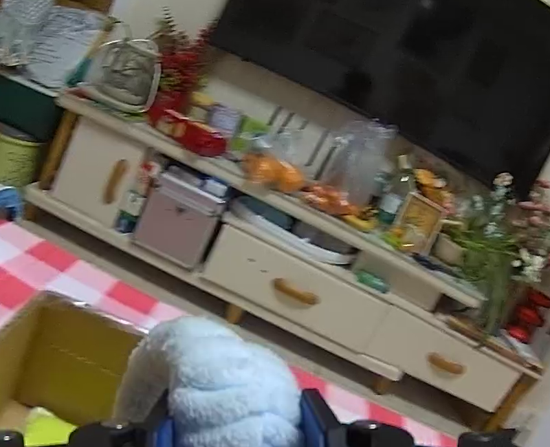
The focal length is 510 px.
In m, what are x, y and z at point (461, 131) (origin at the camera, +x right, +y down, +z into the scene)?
(0.566, -0.287, 1.478)

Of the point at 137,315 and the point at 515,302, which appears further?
the point at 515,302

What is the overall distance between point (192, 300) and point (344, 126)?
0.657m

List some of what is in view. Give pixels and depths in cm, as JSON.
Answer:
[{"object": "light blue fluffy cloth", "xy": [227, 405], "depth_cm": 11.1}]

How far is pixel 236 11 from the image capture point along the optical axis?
1.450 m

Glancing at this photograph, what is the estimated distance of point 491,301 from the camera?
1414mm

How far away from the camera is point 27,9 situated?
126.9cm

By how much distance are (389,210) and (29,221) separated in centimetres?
105.9

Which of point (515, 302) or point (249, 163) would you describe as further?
point (515, 302)

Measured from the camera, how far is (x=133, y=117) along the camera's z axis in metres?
1.379

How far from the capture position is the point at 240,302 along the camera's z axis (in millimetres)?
1383

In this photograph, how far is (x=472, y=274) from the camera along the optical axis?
4.823ft

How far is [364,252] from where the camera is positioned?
4.583ft

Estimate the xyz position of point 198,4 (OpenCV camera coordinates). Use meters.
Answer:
(-0.229, -0.692, 1.500)

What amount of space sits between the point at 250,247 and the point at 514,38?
3.387 feet

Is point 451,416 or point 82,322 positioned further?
point 451,416

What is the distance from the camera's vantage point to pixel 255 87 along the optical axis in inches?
60.73

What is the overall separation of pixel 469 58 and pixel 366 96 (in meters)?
0.346
